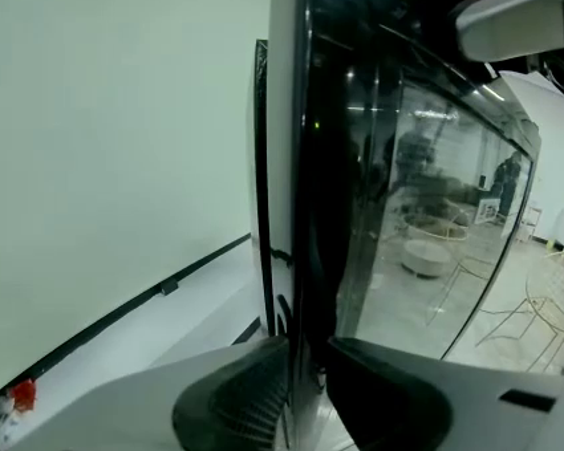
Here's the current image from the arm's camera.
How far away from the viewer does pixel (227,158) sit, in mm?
The camera is 938 mm from pixel (227,158).
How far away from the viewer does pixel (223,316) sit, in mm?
The camera is 783 mm from pixel (223,316).
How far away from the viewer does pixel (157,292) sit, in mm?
The camera is 832 mm from pixel (157,292).
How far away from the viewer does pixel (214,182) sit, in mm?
The camera is 906 mm from pixel (214,182).
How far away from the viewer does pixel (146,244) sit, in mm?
The camera is 684 mm from pixel (146,244).
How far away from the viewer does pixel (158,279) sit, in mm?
The camera is 749 mm from pixel (158,279).
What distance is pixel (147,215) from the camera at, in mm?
672 mm, roughly.
